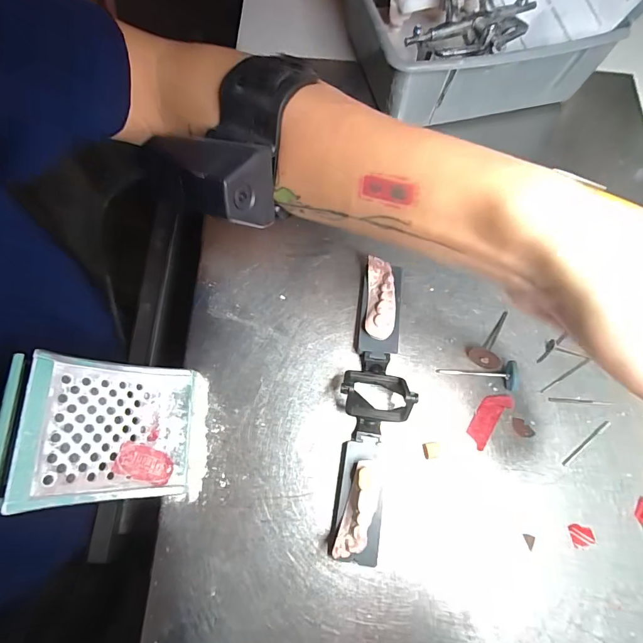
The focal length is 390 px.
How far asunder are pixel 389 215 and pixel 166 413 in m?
0.181

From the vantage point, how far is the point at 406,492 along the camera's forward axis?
0.769ft

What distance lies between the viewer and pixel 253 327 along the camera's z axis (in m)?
0.270

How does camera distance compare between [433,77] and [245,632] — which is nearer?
[245,632]

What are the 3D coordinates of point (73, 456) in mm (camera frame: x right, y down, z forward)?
(-129, 71, 201)

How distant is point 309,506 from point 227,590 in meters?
0.064

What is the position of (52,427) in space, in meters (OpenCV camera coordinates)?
(-0.137, 0.054, 0.197)

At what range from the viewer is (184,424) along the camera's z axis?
242mm

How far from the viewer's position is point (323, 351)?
0.261 meters

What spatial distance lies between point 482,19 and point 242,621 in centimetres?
41.8

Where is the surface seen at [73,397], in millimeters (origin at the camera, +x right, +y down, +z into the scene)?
(-134, 41, 208)

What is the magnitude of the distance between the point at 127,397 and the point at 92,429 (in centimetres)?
2.5

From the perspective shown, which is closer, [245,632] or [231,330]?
[245,632]

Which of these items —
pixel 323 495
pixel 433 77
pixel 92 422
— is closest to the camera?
pixel 92 422

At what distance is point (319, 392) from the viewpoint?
0.831ft

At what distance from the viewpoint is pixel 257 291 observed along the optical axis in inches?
10.92

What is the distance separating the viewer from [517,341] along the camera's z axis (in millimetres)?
264

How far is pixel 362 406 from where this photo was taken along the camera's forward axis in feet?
0.764

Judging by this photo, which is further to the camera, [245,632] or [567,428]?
[567,428]

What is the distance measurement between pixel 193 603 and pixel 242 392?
120 mm

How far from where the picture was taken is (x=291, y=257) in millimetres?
284

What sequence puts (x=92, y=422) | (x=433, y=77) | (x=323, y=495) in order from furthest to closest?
(x=433, y=77), (x=323, y=495), (x=92, y=422)

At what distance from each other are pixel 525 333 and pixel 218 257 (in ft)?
0.741
